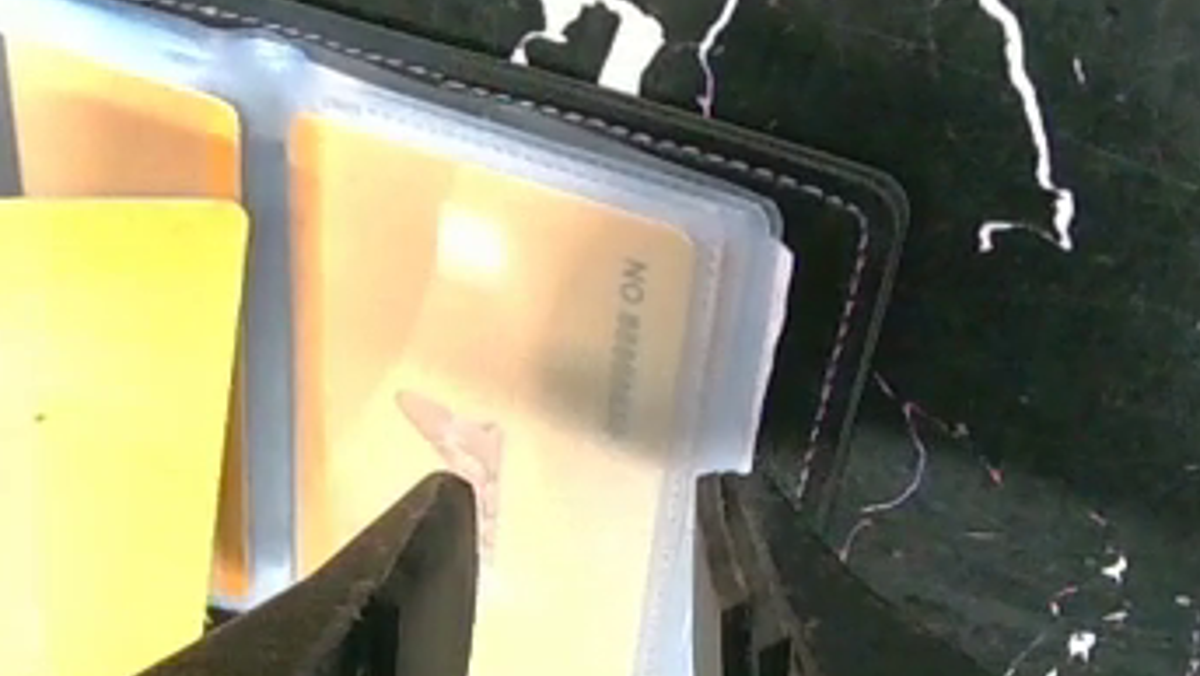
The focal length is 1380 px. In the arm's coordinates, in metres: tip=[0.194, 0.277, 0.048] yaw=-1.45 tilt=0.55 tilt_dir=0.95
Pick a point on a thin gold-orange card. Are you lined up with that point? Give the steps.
Thin gold-orange card: pixel (26, 439)
Going straight down, the gripper lands at: (657, 402)
Gap right in the image ≈ -0.061 m
Gap up in the image ≈ 0.001 m
Image right, in the arm's axes = (cos(yaw), sin(yaw)) = (cos(-1.45), sin(-1.45)) = (0.121, -0.993)
Image up, in the arm's axes = (-sin(yaw), cos(yaw)) = (0.993, 0.121)
Move = gap right · image right + gap up · image up = -0.061 · (0.121, -0.993) + 0.001 · (0.993, 0.121) = (-0.006, 0.061) m
Target = tip + move = (0.194, 0.277) + (-0.006, 0.061) = (0.188, 0.338) m
Distance to move = √((-0.006)² + 0.061²) = 0.061 m
Lined up (within 0.02 m)? 0.061 ≥ 0.02, so no
